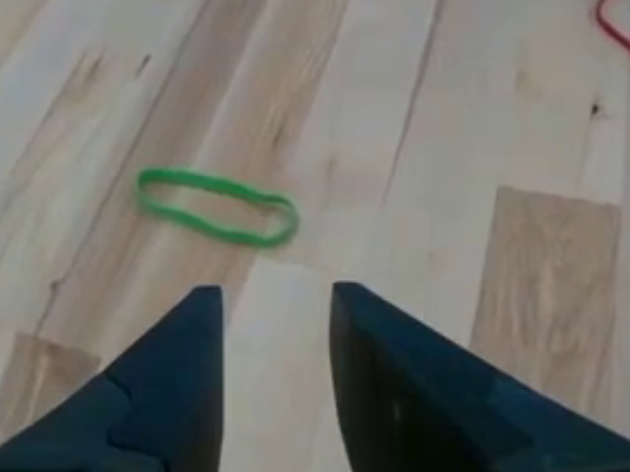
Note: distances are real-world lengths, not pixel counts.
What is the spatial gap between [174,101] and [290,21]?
0.077 meters

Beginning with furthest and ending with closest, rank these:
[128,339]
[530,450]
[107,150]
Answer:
1. [107,150]
2. [128,339]
3. [530,450]

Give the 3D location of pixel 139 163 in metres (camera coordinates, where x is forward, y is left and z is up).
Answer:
(0.328, 0.082, 0.034)

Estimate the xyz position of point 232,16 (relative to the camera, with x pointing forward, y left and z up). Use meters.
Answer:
(0.378, 0.044, 0.118)

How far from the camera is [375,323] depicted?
0.092 meters

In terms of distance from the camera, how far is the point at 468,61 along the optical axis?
0.347 meters

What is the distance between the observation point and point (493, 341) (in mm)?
271

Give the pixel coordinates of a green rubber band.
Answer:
(217, 203)

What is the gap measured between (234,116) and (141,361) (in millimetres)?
271

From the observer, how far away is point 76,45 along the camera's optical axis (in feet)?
1.235

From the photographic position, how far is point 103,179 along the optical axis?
324mm

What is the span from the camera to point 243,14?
0.379 metres

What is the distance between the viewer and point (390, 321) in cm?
9.4

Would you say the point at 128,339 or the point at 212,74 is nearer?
the point at 128,339

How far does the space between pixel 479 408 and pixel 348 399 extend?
2.7 centimetres

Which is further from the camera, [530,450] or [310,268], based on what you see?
[310,268]

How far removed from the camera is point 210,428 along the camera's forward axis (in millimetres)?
73

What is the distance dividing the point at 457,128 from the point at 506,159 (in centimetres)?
2.6
